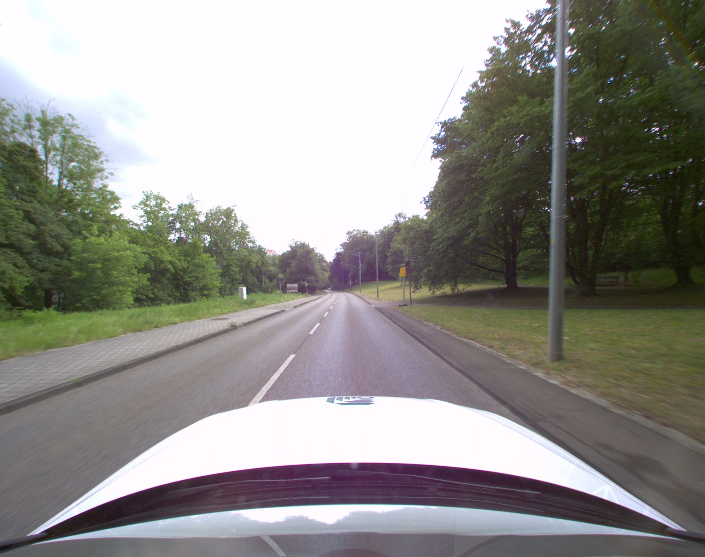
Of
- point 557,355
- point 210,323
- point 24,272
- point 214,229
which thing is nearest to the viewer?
point 557,355

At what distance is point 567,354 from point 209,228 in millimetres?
57676

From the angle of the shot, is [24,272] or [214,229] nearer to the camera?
[24,272]

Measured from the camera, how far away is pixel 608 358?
4643 millimetres

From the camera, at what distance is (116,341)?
8535mm

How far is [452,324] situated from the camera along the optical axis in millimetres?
9532

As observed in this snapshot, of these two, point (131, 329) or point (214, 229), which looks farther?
point (214, 229)

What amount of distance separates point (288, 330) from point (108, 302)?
20.2 metres

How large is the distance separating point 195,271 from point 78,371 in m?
40.3

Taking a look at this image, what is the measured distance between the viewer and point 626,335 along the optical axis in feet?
19.1

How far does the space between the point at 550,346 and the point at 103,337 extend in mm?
11811

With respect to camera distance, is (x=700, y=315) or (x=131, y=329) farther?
(x=131, y=329)

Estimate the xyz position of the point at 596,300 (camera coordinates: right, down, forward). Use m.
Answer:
(10.98, 0.99, 13.40)

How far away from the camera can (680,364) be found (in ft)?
13.5

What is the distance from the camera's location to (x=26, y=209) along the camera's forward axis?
19059mm

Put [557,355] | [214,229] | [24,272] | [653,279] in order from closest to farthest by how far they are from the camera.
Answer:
[557,355] < [24,272] < [653,279] < [214,229]

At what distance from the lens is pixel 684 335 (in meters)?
5.30

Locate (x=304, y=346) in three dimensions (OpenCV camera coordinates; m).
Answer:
(-1.28, 1.79, 7.70)

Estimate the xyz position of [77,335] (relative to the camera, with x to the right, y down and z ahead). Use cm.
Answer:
(-801, 165, 828)

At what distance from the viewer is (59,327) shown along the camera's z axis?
1042 centimetres

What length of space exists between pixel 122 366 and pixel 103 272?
20.8m

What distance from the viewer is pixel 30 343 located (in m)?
7.28

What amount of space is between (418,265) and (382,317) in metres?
12.4
